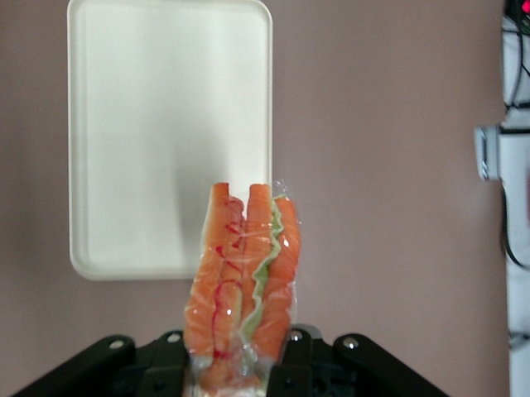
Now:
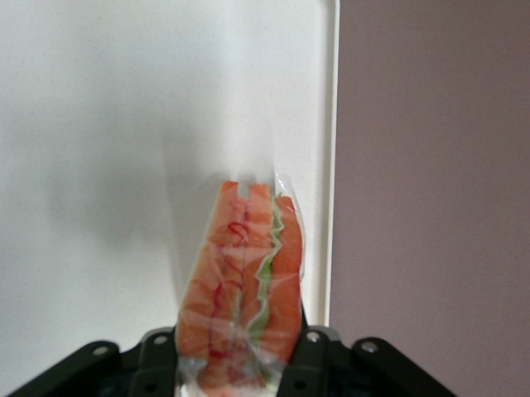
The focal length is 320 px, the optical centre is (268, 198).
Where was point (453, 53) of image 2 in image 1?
[340, 39]
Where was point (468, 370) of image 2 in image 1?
[357, 216]
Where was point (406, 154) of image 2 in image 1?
[314, 94]
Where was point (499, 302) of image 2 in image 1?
[375, 177]
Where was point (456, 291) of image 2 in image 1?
[348, 170]
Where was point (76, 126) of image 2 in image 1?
[147, 84]
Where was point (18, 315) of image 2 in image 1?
[123, 172]
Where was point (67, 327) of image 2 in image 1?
[144, 179]
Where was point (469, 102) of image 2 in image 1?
[351, 65]
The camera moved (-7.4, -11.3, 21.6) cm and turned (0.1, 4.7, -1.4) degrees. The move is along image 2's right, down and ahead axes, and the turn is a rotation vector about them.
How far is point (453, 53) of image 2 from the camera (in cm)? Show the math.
Same point in image 1: (340, 39)
Lens distortion: small
With the camera's turn undone = (340, 39) rotated by (-0.1, -4.7, 1.4) degrees = (317, 44)
Parallax in x = 317 - 453 = -136 px
Pixels from centre = 317 - 268 = 49 px
Depth = (focal length × move right - pixels from centre × move ahead) / parallax = (320 × (-7.4) - 49 × 21.6) / (-136) = (-2368 - 1058.4) / (-136) = -3426.4 / (-136) = 25.2 cm
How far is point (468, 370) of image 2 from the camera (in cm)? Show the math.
Same point in image 1: (357, 216)
Lens distortion: small
With the camera's turn undone = (357, 216) rotated by (-0.1, -4.7, 1.4) degrees = (329, 218)
Parallax in y = 218 - 370 = -152 px
Pixels from centre = 218 - 198 = 20 px
Depth = (focal length × move down - pixels from centre × move ahead) / parallax = (320 × (-11.3) - 20 × 21.6) / (-152) = (-3616 - 432) / (-152) = -4048 / (-152) = 26.6 cm
